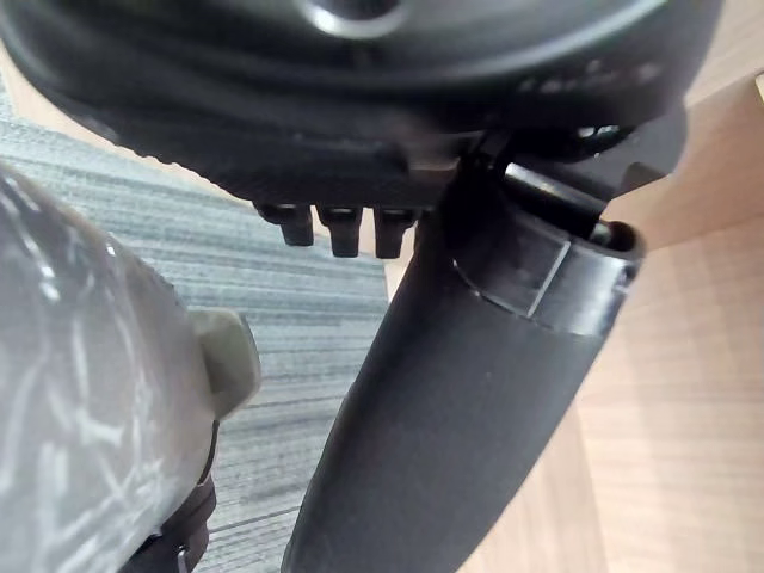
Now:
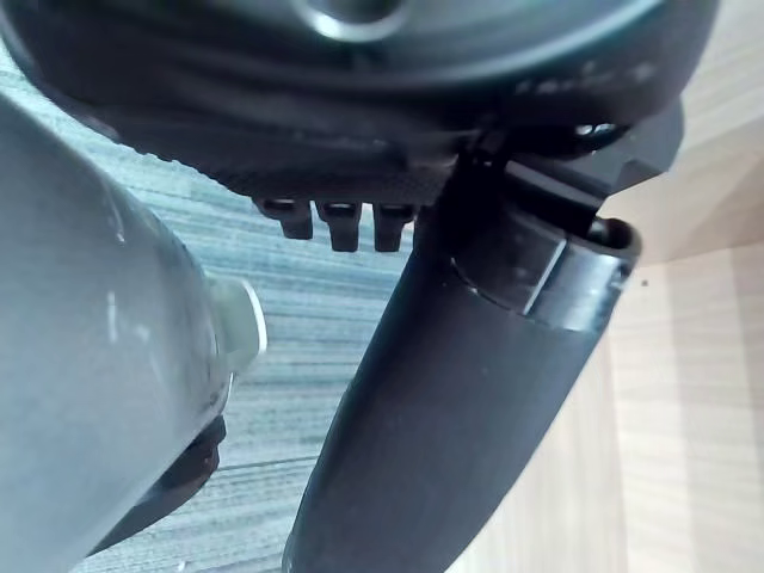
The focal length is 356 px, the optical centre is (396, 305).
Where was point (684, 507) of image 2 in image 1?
[658, 511]
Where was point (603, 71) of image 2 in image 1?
on the gripper
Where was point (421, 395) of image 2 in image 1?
moved
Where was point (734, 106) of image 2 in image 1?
hidden
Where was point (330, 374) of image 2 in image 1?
[272, 416]
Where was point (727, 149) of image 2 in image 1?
hidden
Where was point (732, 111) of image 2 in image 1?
hidden
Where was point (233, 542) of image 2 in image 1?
out of view
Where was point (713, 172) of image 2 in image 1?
hidden
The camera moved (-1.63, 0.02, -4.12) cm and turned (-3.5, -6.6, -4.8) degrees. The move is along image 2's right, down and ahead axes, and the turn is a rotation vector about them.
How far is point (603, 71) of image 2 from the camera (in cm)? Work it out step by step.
Match in image 1: it moves with the camera, so can't triangulate
Depth ≈ 4.0 cm
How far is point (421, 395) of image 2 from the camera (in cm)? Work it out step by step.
Match in image 1: it moved, so can't triangulate
Depth ≈ 6.4 cm
